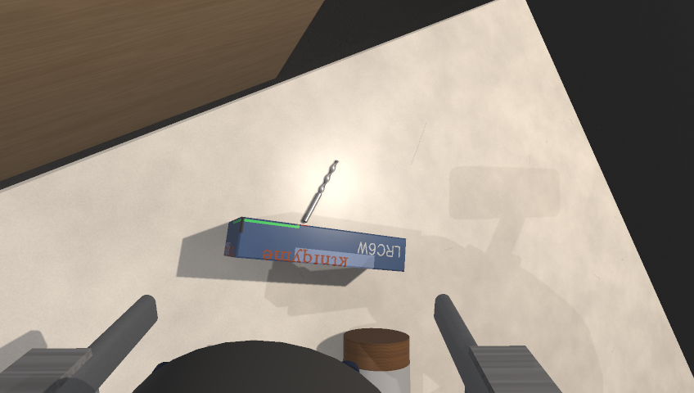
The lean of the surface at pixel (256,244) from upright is 90°.
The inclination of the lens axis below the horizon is 62°.
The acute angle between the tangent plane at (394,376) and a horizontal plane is 1°.
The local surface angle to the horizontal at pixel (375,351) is 33°.
